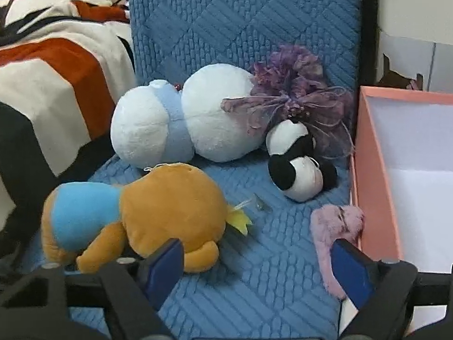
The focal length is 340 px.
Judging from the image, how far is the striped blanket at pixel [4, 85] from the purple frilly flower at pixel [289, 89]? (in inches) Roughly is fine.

16 in

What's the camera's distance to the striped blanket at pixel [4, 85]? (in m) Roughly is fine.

0.38 m

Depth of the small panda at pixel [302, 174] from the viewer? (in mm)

377 mm

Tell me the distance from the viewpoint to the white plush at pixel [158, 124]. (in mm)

412 mm

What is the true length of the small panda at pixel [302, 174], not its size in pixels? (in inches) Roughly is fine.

4 in

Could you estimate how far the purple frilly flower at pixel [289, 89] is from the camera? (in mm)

435 mm

